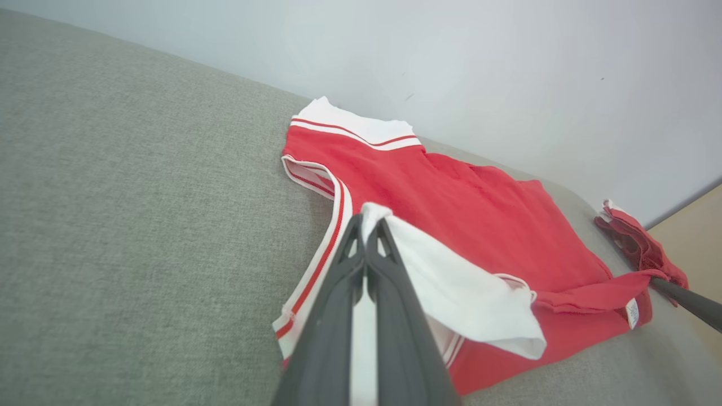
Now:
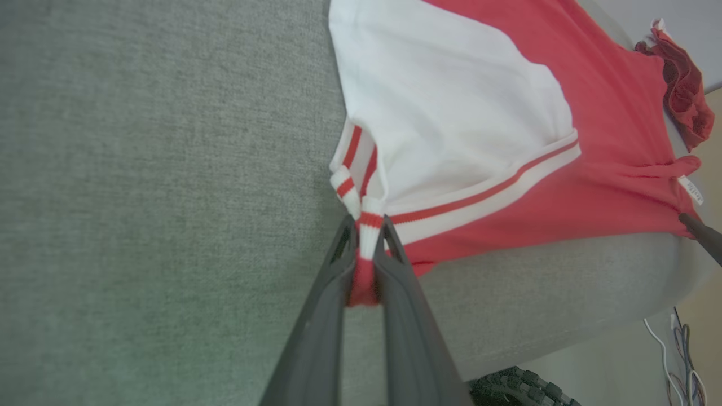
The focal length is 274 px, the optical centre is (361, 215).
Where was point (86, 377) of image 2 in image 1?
out of view
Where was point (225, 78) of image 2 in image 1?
out of view
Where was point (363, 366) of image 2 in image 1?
out of view
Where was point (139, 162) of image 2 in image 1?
out of view
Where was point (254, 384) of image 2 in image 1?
out of view
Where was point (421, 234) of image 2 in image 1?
out of view
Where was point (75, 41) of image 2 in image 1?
out of view
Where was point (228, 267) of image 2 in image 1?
out of view
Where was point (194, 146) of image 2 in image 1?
out of view
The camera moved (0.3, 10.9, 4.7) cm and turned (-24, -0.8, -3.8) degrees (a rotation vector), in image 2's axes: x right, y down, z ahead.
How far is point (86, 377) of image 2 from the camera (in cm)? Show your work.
Match in image 1: out of view, so can't triangulate
Depth ≈ 7.5 cm
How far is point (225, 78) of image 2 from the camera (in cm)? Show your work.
Match in image 1: out of view, so can't triangulate
Depth ≈ 10.1 cm
